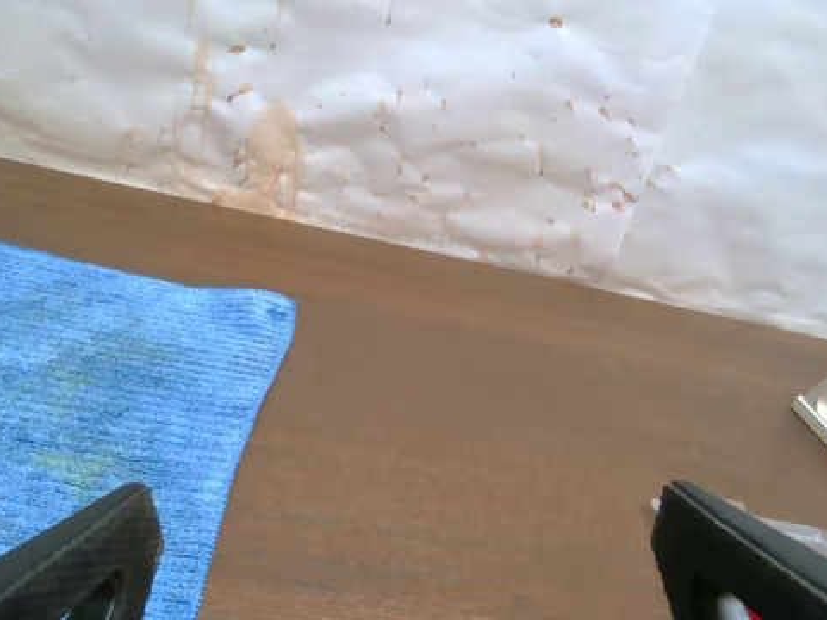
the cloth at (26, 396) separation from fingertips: 29.4 cm
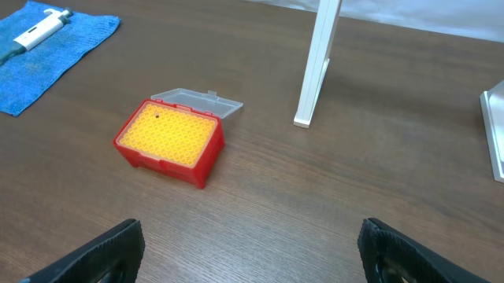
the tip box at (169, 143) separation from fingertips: 25.3 cm
